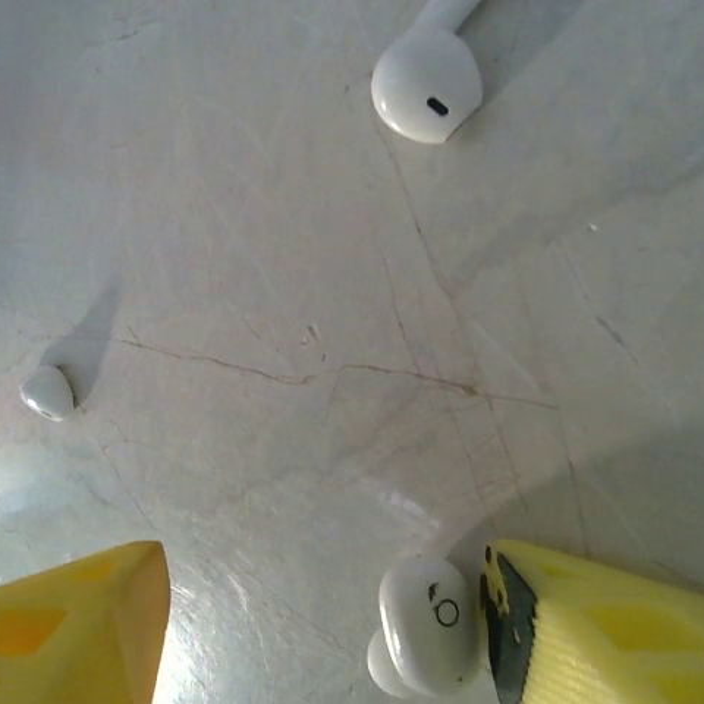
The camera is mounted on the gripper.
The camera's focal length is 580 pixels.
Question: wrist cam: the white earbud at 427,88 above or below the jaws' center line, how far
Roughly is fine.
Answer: 0.07 m up

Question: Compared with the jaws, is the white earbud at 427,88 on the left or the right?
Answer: right

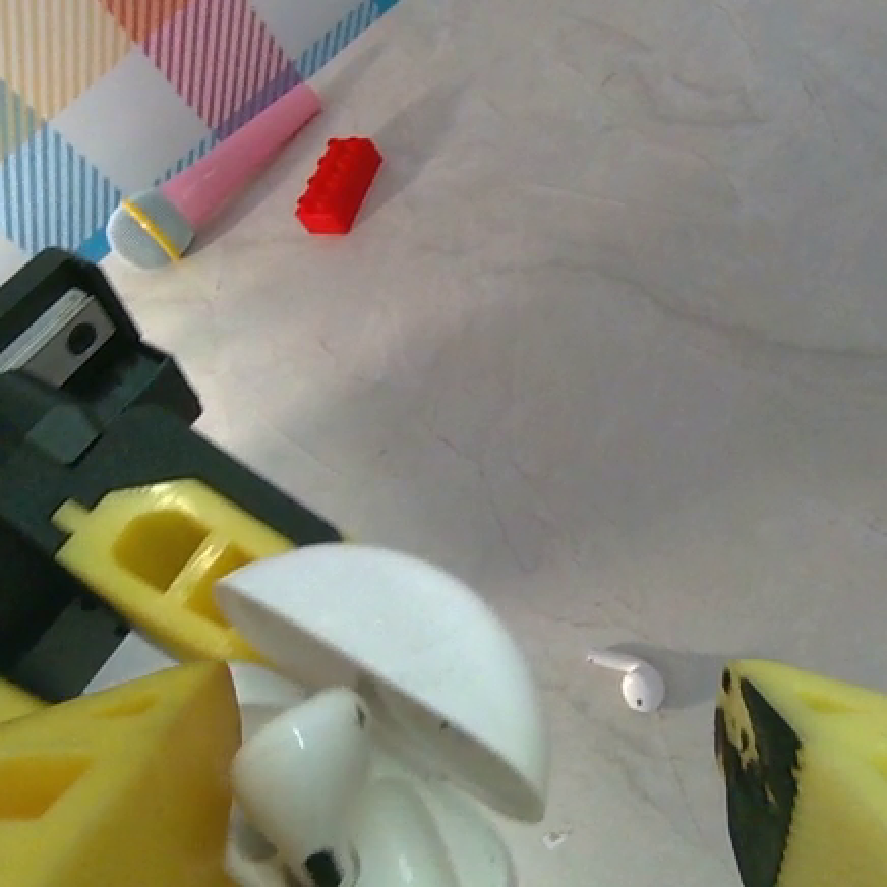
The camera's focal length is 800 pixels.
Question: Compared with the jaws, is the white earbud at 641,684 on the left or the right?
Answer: right

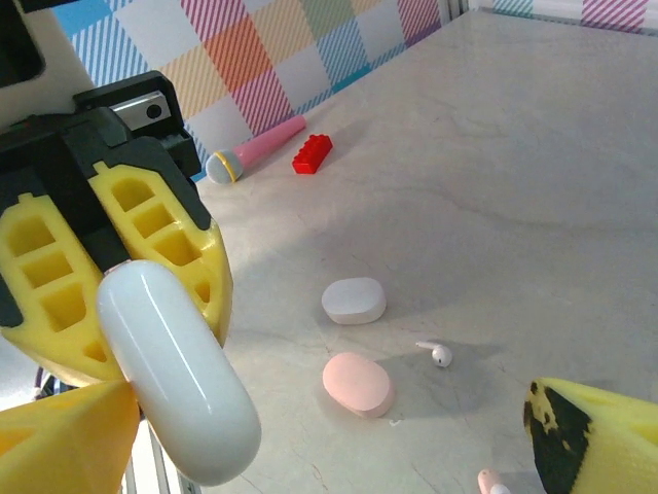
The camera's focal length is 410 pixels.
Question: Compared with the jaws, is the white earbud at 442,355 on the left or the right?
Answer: right

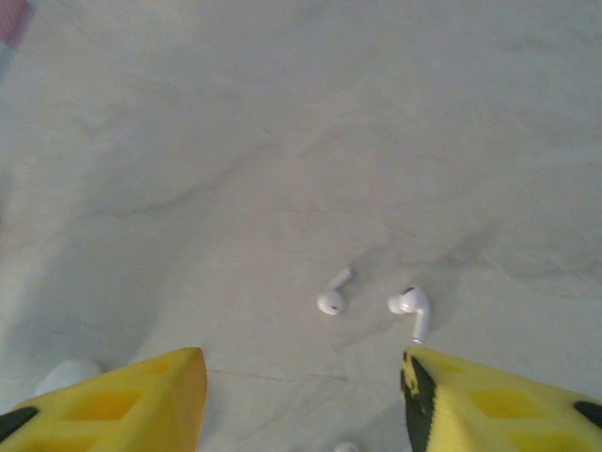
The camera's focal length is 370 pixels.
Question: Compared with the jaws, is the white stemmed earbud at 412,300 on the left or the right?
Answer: right

